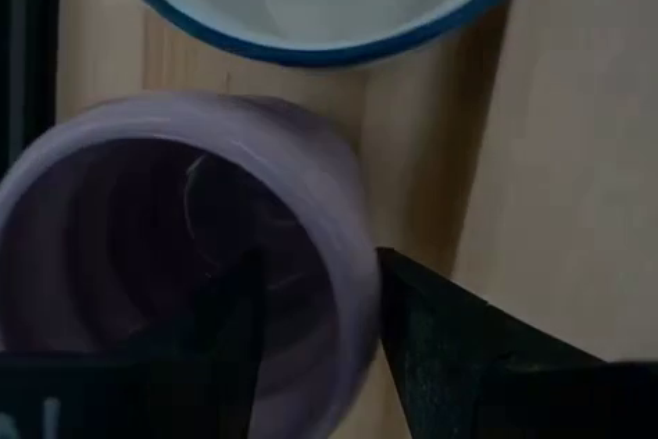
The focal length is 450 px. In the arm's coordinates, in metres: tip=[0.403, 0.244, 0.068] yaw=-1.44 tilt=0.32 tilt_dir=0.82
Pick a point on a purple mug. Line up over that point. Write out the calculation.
Purple mug: pixel (174, 272)
Spot straight below the gripper: (341, 242)
Offset right in the image ≈ -0.051 m
Offset up in the image ≈ -0.009 m
Image right, in the arm's axes = (cos(yaw), sin(yaw)) = (cos(-1.44), sin(-1.44)) = (0.130, -0.991)
Image up, in the arm's axes = (-sin(yaw), cos(yaw)) = (0.991, 0.130)
Move = offset right * image right + offset up * image up = -0.051 * (0.130, -0.991) + (-0.009) * (0.991, 0.130) = (-0.016, 0.049) m
Target = tip + move = (0.403, 0.244) + (-0.016, 0.049) = (0.387, 0.293) m
Distance to move = sqrt((-0.016)^2 + 0.049^2) = 0.052 m
Already lined up (within 0.02 m)? 0.052 >= 0.02, so no
